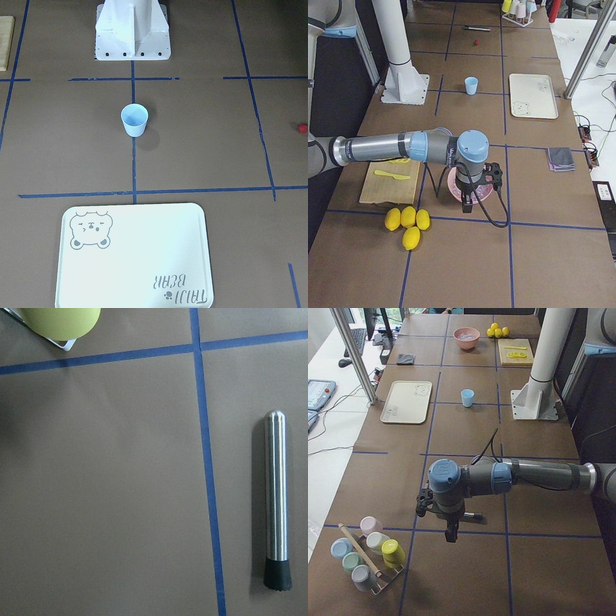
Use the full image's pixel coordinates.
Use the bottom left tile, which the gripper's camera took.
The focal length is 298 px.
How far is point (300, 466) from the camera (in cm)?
35.8
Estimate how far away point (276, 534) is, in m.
0.347
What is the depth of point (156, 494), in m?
0.364
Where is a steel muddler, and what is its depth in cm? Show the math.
Pixel: (275, 501)
Edges: (277, 411), (277, 590)
Span in pixels = 590 - 411 = 179 px
True span ≈ 20.7 cm
Depth = focal length · true span / span in pixels = 298 · 20.7 / 179 = 34.5 cm
